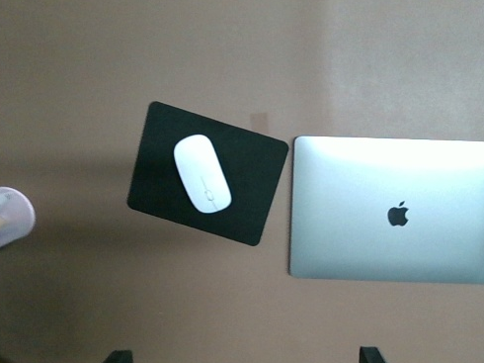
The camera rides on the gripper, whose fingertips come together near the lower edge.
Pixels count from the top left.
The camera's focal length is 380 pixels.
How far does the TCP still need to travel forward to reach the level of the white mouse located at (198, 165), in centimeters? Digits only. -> 37.7
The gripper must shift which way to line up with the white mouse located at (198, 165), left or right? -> left
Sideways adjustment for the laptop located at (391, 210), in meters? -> right 0.181
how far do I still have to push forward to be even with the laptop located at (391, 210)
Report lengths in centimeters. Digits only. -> 39.2
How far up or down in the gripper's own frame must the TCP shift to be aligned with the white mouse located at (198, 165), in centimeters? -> up 9.4
